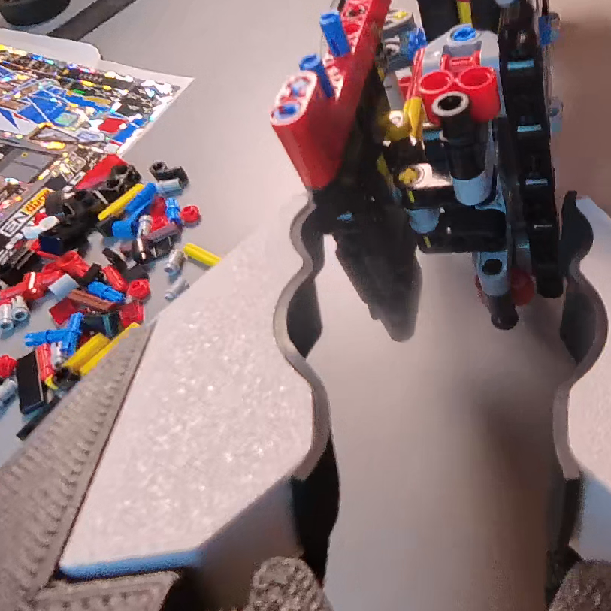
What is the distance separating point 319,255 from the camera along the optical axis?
0.13 m

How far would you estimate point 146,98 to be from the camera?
335 millimetres

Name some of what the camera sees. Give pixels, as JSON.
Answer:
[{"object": "partly built Lego chassis", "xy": [425, 126]}]

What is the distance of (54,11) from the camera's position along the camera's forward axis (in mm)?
423

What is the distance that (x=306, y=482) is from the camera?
74 mm

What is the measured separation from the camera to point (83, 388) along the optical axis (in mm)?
91

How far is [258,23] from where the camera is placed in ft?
1.15

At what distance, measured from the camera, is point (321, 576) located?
0.561 ft
